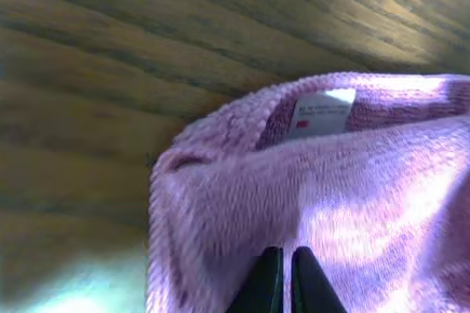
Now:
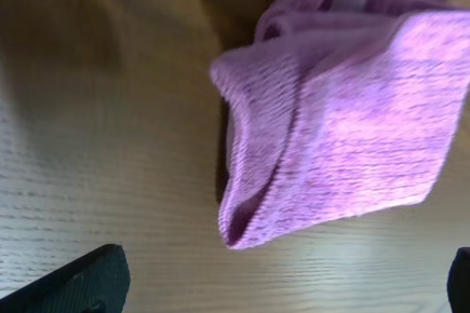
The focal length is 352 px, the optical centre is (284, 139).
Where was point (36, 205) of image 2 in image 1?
out of view
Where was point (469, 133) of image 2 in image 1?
out of view
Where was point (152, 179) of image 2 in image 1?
out of view
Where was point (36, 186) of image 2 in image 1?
out of view
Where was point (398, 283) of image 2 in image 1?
out of view
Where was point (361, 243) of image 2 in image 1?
out of view
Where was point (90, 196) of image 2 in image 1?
out of view
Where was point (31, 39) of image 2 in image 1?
out of view
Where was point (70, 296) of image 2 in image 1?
on the gripper
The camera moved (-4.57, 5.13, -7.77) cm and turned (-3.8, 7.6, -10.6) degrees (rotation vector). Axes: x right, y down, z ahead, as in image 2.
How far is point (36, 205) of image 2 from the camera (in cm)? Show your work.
Same point in image 1: out of view, so can't triangulate
Depth by eye ≈ 13.4 cm
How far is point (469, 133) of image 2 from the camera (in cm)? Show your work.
Same point in image 1: out of view, so can't triangulate
Depth by eye ≈ 32.5 cm
